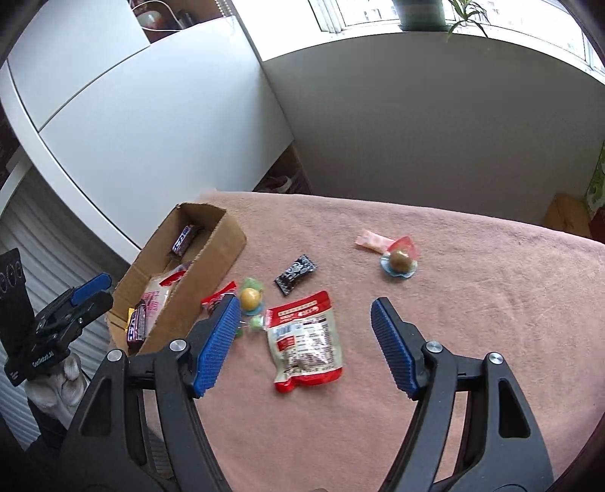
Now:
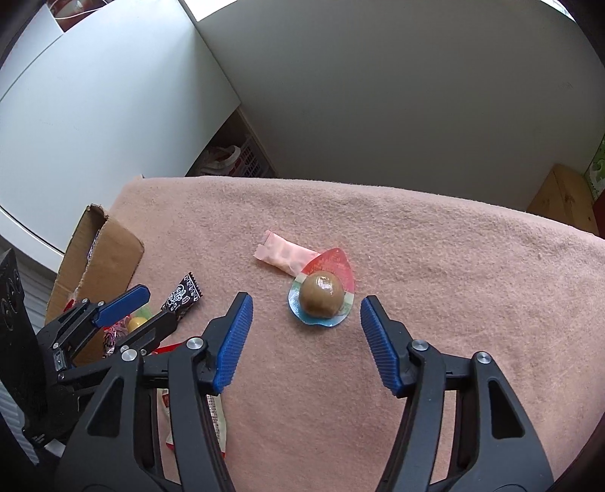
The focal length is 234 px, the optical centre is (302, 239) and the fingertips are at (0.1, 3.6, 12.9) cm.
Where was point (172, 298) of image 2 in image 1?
[290, 271]
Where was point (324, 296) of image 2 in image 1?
[405, 259]
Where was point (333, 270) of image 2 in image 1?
[406, 247]
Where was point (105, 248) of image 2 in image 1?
[222, 235]
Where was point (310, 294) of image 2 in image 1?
[396, 259]
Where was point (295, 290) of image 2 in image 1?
[385, 260]
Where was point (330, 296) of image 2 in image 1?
[407, 259]
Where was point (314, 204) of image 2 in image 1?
[389, 215]
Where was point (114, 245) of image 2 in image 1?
[228, 234]
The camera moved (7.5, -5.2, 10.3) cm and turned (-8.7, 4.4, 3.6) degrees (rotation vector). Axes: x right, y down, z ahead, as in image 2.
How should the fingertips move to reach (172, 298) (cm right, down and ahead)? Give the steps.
Same point in image 1: (290, 271)
Lens distortion: too large to triangulate
Estimated depth ≈ 16.9 cm
Right of the camera ≈ -10.9 cm
Down from the camera ≈ 5.0 cm
Offset = (right, down, depth) - fingertips = (-10.9, 5.0, 16.9) - (0.1, 3.6, 12.9) = (-11.0, 1.4, 4.0) cm
If I closed now, would that point be between the fingertips? no
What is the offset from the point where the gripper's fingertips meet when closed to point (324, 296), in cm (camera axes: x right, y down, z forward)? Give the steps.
Same point in image 1: (405, 259)
Lens distortion: small
Without the rotation = (405, 259) rotated by (8.7, -4.4, -3.6) degrees = (384, 218)
Disparity in y = 218 - 296 = -78 px
Pixels from centre = 218 - 239 = -21 px
Depth = (focal length · move down - pixels from centre · move ahead) / disparity = (234 · (-5.2) - (-21) · 10.3) / (-78) = (-1216.8 - (-216.3)) / (-78) = -1000.5 / (-78) = 12.8 cm
Right of the camera = (x - centre x) · depth / focal length = (324 - 302) · 12.8 / 234 = 1.2 cm
Down from the camera = (y - centre y) · depth / focal length = (296 - 239) · 12.8 / 234 = 3.1 cm
Offset = (right, down, depth) - fingertips = (1.2, 3.1, 12.8) - (0.1, 3.6, 12.9) = (1.1, -0.5, -0.1) cm
If I closed now, would that point be between the fingertips? yes
